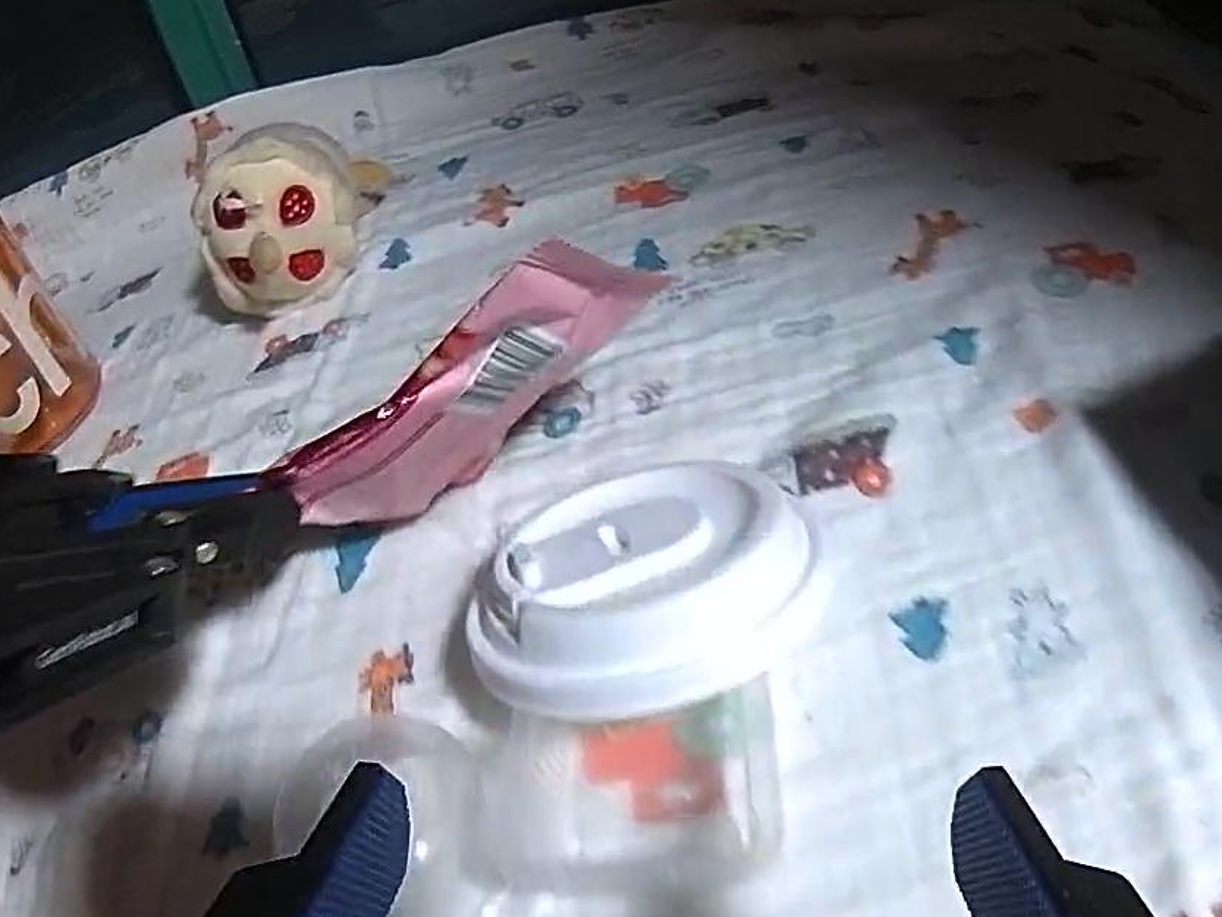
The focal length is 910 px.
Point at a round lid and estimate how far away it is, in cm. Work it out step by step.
Pixel: (643, 593)
Edges: (472, 651), (814, 537)
Size in the image = sqrt((814 - 472)**2 + (651 - 537)**2) = 360 px
True size ~ 8.4 cm
Depth = focal length * true size / size in the image = 910 * 8.4 / 360 = 21.2 cm
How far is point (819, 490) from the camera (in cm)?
26.0
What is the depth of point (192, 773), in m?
0.234
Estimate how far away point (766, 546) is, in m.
0.201
